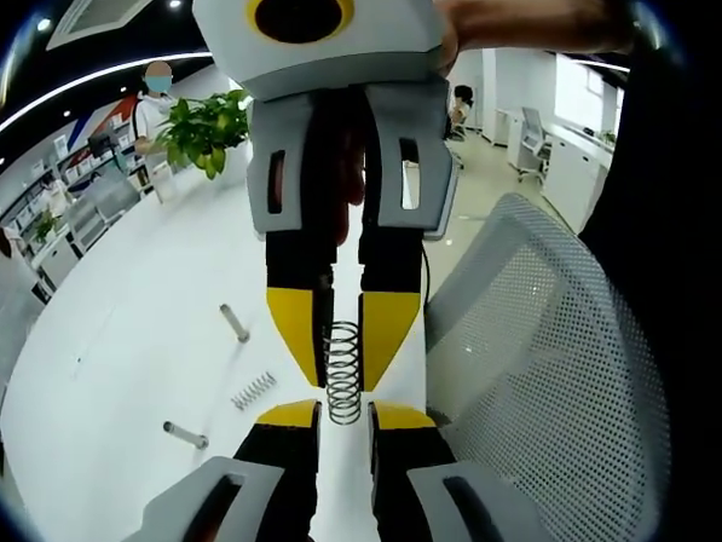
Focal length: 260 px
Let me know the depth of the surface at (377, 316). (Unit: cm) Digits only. 9.1
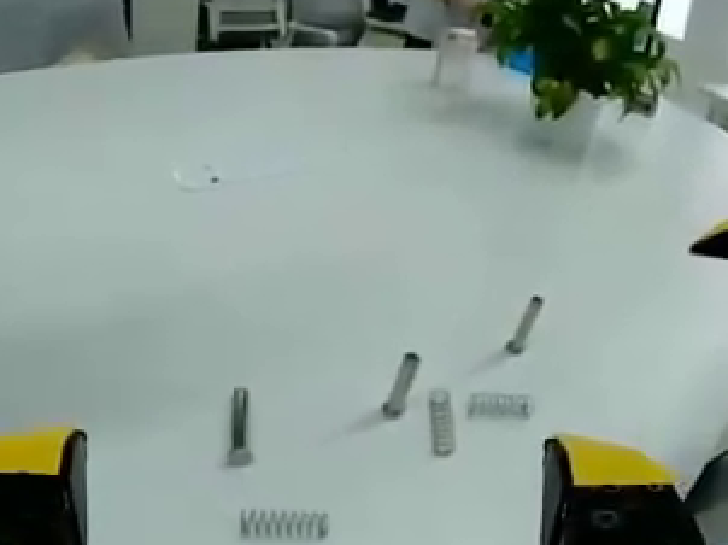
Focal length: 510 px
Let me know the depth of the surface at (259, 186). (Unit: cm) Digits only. 60.5
